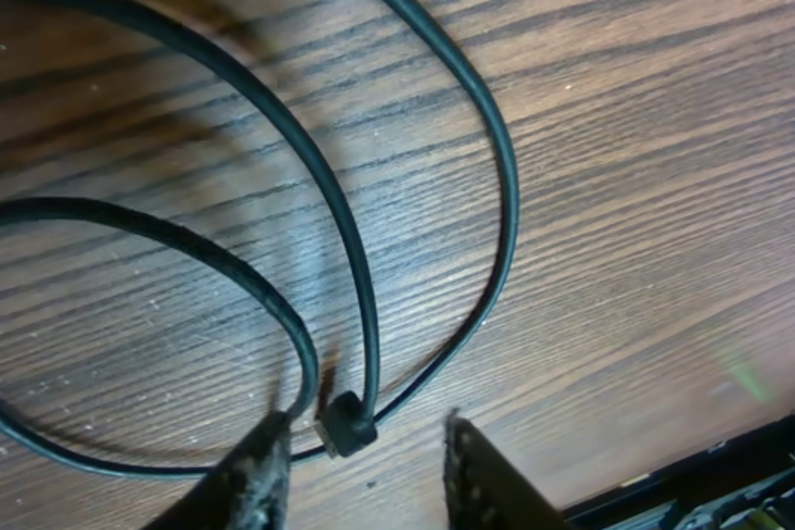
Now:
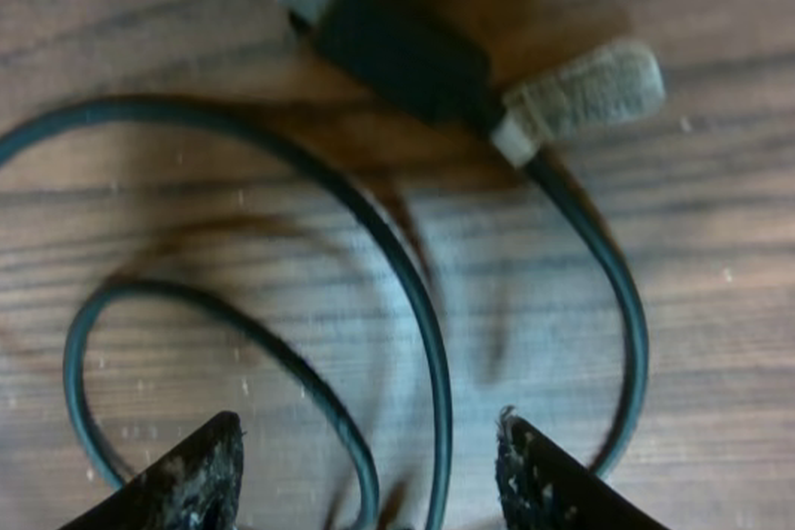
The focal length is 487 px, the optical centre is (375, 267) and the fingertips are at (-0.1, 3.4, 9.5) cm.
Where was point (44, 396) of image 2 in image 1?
out of view
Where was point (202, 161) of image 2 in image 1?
[32, 46]
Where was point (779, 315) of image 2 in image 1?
[606, 114]
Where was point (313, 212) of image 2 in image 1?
[182, 88]
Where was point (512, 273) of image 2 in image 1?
[394, 117]
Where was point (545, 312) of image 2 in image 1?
[427, 151]
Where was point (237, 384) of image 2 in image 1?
[144, 300]
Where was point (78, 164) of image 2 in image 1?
out of view
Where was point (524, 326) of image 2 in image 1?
[411, 170]
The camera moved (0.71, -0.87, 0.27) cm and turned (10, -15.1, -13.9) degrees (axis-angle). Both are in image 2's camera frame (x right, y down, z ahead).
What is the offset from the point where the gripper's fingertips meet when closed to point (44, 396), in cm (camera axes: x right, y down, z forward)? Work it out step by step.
In image 1: out of view, so can't triangulate
Depth ≈ 11.4 cm
Right of the camera ≈ -7.9 cm
Down from the camera ≈ 3.1 cm
Offset = (right, down, depth) − fingertips = (-7.9, 3.1, 11.4) − (-0.1, 3.4, 9.5) = (-7.8, -0.3, 1.9) cm
Would closing now pinch that exact spot? no
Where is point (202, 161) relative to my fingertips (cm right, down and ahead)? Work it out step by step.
In image 1: (32, 46)
Lens distortion: small
With the camera's turn undone = (32, 46) rotated by (-10, 15.1, 13.9) degrees = (252, 113)
Shift in x = 252 − 202 = 50 px
Pixels from centre = 252 − 375 = -123 px
Depth = (focal length × move right − pixels from centre × move ahead) / shift = (487 × 0.71 − (-123) × 0.27) / 50 = (345.77 − (-33.21)) / 50 = 378.98 / 50 = 7.6 cm
Right of the camera = (x − centre x) × depth / focal length = (202 − 375) × 7.6 / 487 = -2.7 cm
Down from the camera = (y − centre y) × depth / focal length = (161 − 267) × 7.6 / 487 = -1.7 cm
Offset = (right, down, depth) − fingertips = (-2.7, -1.7, 7.6) − (-0.1, 3.4, 9.5) = (-2.6, -5.1, -1.9) cm
Would closing now pinch that exact spot? no
